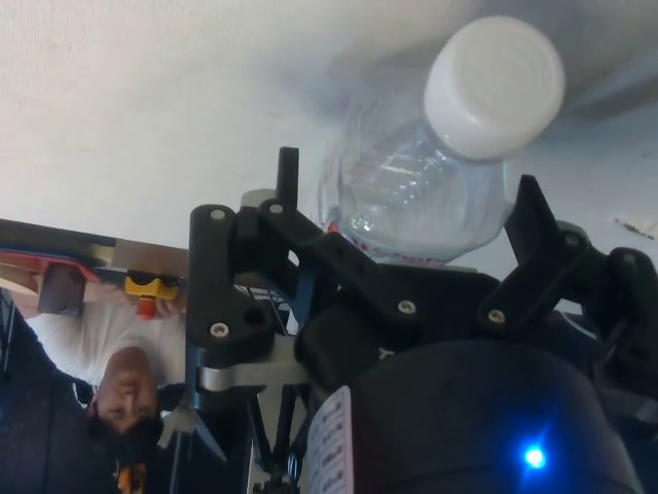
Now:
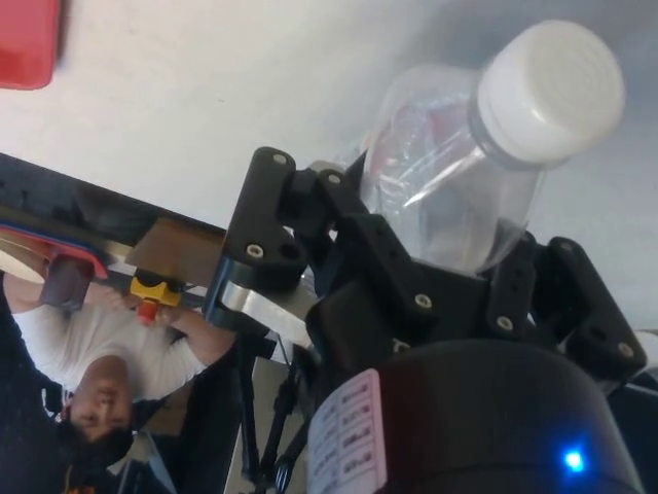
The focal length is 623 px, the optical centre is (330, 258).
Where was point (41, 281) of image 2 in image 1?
[33, 293]
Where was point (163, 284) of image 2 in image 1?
[157, 280]
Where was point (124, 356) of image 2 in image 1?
[143, 346]
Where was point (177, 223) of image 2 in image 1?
hidden
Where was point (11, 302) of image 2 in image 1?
[21, 308]
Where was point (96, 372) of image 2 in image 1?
[116, 365]
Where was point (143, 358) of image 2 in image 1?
[161, 345]
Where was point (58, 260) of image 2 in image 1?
[49, 269]
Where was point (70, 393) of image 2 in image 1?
[95, 388]
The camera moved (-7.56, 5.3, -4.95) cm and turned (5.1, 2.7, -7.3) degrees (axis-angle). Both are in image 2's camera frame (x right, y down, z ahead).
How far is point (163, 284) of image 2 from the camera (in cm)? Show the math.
Match in image 1: (157, 280)
Lens distortion: small
Corrected for the turn = (157, 280) rotated by (-5.1, -2.7, 7.3) degrees = (119, 312)
Shift in x = 119 − 163 = -44 px
Pixels from centre = 119 − 330 = -211 px
Depth = (focal length × move right − pixels from centre × move ahead) ÷ shift = (623 × (-7.56) − (-211) × (-4.95)) ÷ (-44) = (-4709.88 − 1044.45) ÷ (-44) = -5754.33 ÷ (-44) = 130.8 cm
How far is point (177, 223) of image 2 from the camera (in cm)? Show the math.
Match in image 1: hidden, so can't triangulate
Depth by eye ≈ 86.6 cm
